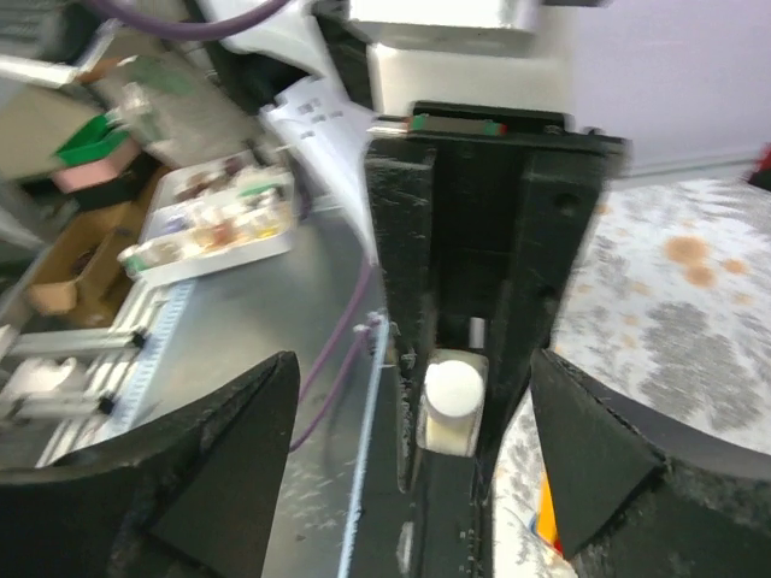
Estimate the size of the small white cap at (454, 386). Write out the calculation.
Actual size ~ 1.6 cm
Endpoints: (454, 360), (454, 418)
Apparent size = 418 - 360 = 58 px
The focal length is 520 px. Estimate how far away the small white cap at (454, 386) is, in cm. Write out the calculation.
Depth = focal length * actual size / apparent size = 520 * 1.6 / 58 = 14.3 cm
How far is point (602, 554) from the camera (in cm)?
8.9
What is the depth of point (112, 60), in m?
0.85
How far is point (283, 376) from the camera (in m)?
0.13
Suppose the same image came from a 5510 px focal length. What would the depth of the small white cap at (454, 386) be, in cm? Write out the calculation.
Depth = focal length * actual size / apparent size = 5510 * 1.6 / 58 = 152.0 cm
